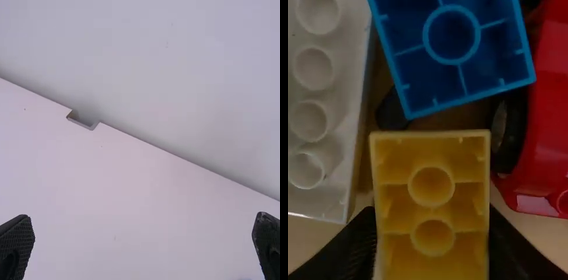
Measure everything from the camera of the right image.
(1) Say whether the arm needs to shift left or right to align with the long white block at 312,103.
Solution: Left.
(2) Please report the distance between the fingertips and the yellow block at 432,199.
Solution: About 2.8cm.
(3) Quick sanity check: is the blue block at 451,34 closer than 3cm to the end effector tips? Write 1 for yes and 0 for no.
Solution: 0
